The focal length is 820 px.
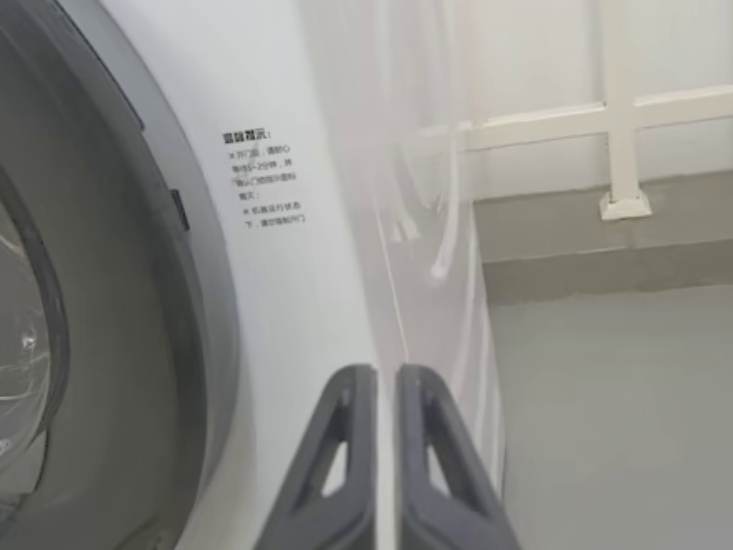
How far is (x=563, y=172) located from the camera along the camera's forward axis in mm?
1325

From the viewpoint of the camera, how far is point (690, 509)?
787 millimetres

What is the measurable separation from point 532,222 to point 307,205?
3.174 feet

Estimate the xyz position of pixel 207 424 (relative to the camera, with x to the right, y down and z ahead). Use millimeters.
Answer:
(-74, 68, 373)

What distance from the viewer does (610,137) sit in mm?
1238

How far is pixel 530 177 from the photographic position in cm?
134.2

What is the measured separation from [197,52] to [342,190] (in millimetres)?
84

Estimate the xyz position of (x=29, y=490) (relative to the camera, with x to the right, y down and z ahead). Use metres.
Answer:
(-0.192, 0.122, 0.458)

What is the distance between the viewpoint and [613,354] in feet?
3.492

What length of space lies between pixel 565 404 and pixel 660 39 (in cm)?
57.3

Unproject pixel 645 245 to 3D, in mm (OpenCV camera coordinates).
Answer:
(393, -42, 1173)

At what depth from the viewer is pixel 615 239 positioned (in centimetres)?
120.6

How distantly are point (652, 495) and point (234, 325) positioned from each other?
57.8 centimetres

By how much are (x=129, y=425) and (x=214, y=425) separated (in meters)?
0.044

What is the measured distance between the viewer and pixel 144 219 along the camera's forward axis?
0.331 meters

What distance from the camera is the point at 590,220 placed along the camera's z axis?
1269mm

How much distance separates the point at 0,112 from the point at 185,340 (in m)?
0.119

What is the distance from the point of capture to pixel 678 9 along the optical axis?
46.69 inches
